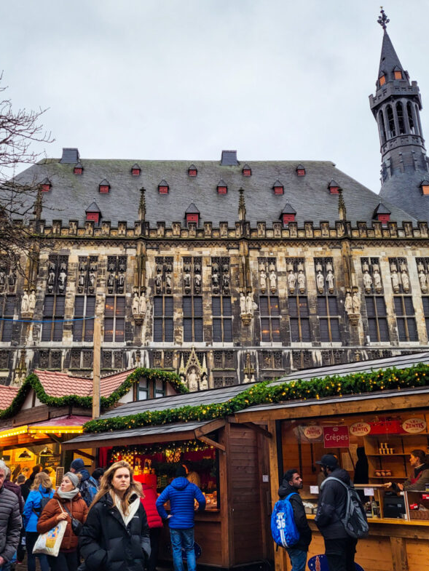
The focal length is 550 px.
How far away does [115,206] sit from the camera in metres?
29.2

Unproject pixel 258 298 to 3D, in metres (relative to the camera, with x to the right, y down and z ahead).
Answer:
(2.11, 0.62, 26.28)

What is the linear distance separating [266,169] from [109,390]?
23.0m

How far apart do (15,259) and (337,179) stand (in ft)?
87.3

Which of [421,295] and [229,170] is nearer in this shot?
[421,295]

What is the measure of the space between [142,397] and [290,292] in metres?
14.0

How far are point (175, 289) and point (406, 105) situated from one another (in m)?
21.5

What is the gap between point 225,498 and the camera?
27.3ft

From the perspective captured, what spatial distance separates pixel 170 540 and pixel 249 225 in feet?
64.4

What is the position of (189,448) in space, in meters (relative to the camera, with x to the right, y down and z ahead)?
(-0.43, 2.75, 9.32)

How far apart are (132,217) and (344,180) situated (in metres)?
13.1

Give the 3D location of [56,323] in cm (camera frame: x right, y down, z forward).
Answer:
(-734, 175, 2536)

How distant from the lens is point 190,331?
25.7 m

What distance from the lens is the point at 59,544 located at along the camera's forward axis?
508 centimetres

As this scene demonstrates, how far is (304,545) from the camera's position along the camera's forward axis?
20.8ft

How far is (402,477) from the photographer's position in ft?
30.0

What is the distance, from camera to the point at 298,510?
20.7 feet

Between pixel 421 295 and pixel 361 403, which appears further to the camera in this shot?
pixel 421 295

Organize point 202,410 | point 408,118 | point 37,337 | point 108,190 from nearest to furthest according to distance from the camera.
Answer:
point 202,410
point 37,337
point 108,190
point 408,118

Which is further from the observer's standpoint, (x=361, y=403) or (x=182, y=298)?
(x=182, y=298)

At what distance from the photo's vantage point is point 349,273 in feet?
86.5

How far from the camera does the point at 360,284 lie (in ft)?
86.9

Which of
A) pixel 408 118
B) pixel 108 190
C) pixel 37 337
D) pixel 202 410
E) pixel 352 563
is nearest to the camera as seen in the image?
pixel 352 563
